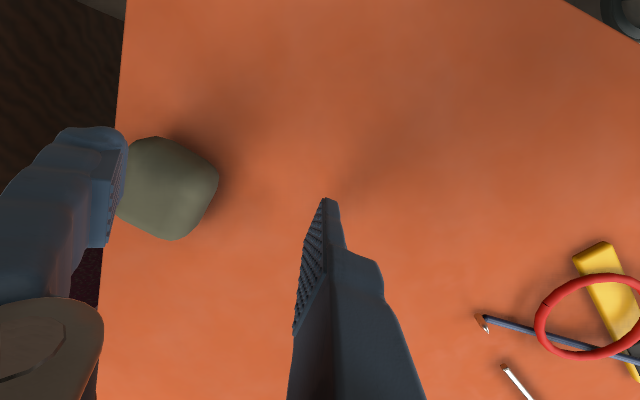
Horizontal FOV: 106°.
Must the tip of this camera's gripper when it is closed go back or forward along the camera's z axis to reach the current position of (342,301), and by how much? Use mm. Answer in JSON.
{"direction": "back", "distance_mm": 81}

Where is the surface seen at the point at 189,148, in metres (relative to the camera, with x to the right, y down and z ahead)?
(-0.088, -0.035, 0.163)

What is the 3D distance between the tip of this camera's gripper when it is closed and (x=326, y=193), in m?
0.036

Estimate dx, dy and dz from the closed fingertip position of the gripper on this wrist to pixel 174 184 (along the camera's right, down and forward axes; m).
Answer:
(-0.076, -0.020, -0.009)

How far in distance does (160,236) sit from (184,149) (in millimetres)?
55

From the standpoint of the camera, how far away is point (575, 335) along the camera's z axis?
223mm

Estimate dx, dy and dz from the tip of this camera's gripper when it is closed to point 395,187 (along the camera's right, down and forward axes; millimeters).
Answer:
(59, -20, 28)

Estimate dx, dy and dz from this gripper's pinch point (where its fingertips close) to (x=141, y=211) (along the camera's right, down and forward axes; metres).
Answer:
(-0.098, -0.005, -0.004)

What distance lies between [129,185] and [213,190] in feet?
0.140

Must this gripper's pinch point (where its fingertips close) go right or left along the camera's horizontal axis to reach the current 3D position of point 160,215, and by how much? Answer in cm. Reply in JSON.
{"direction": "left", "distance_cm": 8.8}

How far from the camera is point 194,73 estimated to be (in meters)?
0.147

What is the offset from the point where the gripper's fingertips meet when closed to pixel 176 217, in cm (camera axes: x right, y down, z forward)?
(-8.0, -0.1, -0.1)

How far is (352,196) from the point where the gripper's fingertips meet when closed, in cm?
4.4

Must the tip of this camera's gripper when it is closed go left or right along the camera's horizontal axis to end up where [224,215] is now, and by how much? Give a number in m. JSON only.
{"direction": "left", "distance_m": 0.066}

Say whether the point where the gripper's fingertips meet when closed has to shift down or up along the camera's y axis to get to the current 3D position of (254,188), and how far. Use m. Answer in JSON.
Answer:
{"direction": "up", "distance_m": 0.019}

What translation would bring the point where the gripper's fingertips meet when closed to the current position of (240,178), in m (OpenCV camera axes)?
(-0.051, -0.026, 0.026)

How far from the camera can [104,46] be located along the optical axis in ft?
1.803

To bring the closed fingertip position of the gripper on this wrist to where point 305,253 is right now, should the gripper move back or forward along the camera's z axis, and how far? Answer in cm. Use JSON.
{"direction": "back", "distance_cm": 2.4}

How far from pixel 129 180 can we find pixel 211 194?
42 mm

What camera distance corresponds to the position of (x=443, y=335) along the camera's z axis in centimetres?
22.4
